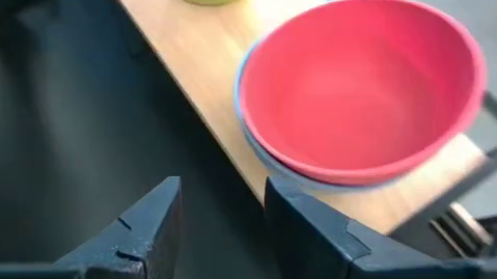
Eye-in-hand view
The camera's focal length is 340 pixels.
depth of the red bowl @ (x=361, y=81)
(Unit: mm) 277 millimeters
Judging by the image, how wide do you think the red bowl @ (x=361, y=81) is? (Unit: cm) 15.3 centimeters
